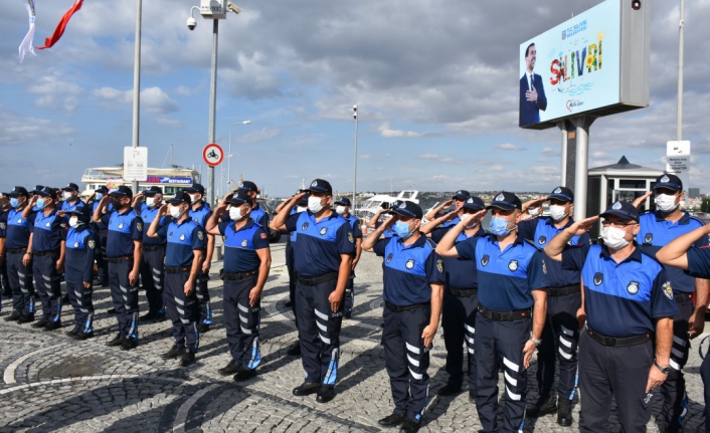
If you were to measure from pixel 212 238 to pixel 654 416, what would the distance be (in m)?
6.19

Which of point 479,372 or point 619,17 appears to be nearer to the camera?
point 479,372

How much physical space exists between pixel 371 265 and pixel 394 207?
1187 cm

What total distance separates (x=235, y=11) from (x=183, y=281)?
11614mm

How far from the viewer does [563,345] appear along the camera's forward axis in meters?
4.89

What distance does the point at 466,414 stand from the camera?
196 inches

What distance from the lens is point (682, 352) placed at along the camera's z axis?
14.7ft

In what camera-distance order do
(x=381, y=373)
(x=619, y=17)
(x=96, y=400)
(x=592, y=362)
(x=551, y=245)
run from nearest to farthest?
(x=592, y=362), (x=551, y=245), (x=96, y=400), (x=381, y=373), (x=619, y=17)

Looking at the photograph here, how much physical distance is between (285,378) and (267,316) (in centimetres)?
312

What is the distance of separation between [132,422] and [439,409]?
2.88 metres

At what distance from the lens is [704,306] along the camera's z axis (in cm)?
438

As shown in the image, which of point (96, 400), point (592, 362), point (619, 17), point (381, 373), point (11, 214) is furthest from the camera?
point (619, 17)

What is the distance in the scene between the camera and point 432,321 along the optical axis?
451 centimetres

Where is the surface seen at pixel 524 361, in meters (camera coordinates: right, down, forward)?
(1.33, 1.13, 4.02)

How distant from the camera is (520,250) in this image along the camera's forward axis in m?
4.15

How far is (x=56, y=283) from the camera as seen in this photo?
25.8 ft

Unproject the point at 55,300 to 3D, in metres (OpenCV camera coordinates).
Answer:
(-4.64, 1.31, 7.96)

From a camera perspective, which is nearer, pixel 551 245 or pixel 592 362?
pixel 592 362

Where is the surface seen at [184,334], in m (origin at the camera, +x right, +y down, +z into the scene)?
(-2.21, 1.52, 6.64)

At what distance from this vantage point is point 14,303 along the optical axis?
8.48 meters

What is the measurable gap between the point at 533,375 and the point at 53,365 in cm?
575

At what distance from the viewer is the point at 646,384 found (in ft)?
11.1

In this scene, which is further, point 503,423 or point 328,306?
point 328,306
